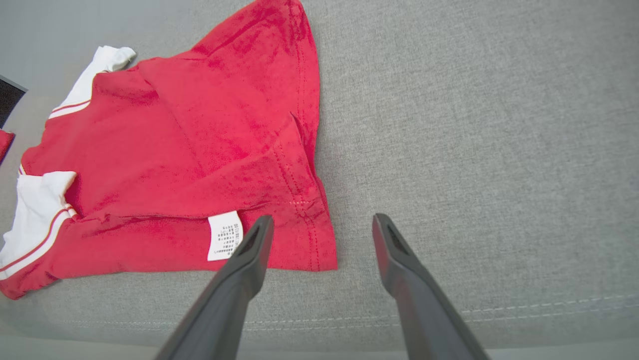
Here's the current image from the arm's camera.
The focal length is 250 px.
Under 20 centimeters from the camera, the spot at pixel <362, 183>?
Yes
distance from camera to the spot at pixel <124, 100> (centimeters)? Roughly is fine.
26 centimeters
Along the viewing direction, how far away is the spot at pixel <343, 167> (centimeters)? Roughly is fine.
17 centimeters
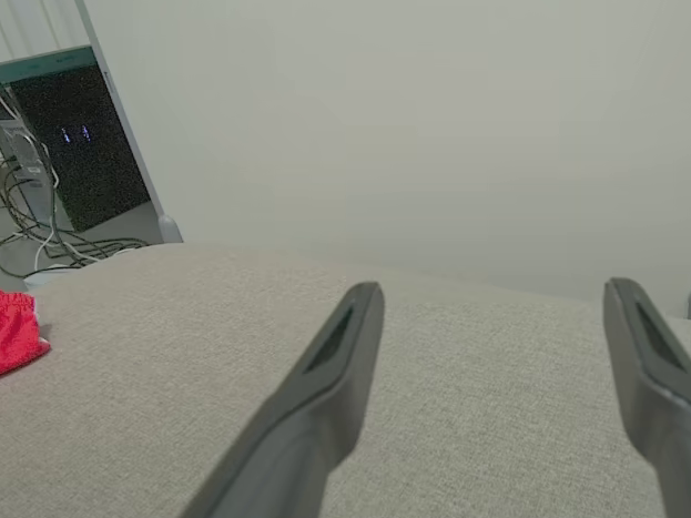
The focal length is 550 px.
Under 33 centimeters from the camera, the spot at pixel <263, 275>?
No
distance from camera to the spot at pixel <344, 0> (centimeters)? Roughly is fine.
69 centimeters
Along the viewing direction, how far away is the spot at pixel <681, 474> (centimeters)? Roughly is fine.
6 centimeters
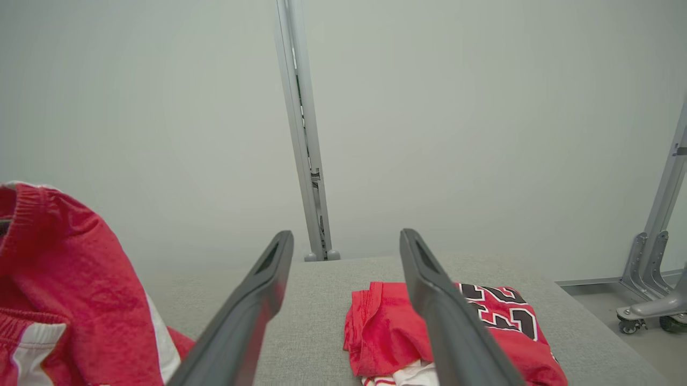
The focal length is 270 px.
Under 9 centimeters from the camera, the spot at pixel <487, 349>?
Yes
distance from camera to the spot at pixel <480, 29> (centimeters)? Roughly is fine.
61 centimeters
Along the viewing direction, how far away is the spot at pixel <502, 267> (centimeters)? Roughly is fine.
46 centimeters
